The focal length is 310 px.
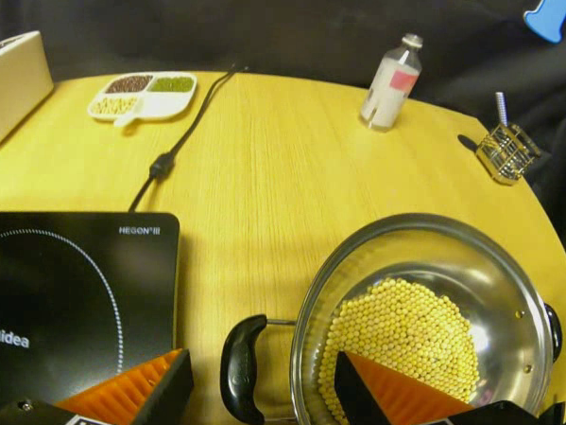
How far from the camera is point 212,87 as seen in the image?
43.1 centimetres

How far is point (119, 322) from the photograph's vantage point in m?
0.156

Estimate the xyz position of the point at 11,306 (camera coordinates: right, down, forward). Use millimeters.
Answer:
(-190, 71, 138)

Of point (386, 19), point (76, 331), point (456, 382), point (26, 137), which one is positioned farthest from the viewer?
point (386, 19)

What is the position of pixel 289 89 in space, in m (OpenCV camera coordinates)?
(0.014, -0.244, 0.490)

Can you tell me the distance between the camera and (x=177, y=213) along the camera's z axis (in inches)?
10.97

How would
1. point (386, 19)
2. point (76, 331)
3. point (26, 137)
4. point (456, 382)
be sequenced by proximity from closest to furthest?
point (76, 331) < point (456, 382) < point (26, 137) < point (386, 19)

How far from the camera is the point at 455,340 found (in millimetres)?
221

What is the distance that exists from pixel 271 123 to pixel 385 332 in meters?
0.325

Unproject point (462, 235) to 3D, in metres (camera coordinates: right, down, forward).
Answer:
(0.153, 0.019, 0.225)

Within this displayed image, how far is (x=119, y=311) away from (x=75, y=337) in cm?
3.7

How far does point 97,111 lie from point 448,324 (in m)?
0.497

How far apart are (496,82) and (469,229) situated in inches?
22.47

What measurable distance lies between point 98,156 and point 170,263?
8.21 inches

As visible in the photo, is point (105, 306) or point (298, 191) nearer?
point (105, 306)

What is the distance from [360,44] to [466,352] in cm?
57.9

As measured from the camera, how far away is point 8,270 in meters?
0.154

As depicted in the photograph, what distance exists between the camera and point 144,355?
0.146 metres

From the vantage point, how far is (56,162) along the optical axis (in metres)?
0.281

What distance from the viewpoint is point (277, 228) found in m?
0.288

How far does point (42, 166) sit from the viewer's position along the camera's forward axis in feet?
0.899

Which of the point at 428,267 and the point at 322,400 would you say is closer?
the point at 322,400

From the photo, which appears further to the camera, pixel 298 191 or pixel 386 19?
pixel 386 19
